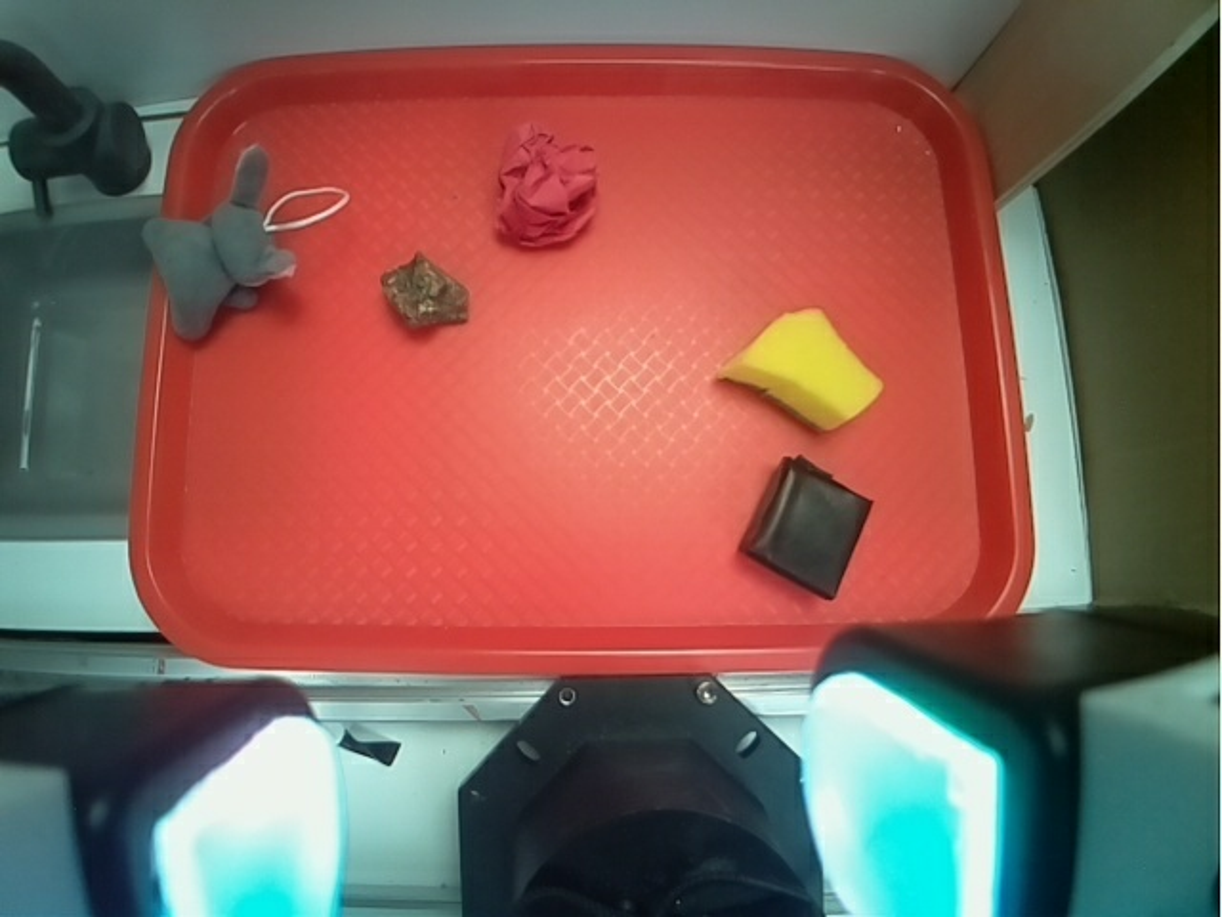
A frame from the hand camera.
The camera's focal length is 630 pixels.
Q: is the rock thinner than 1 cm across
A: No
Q: Could you estimate how far the rock is from the camera?
A: 26.9 cm
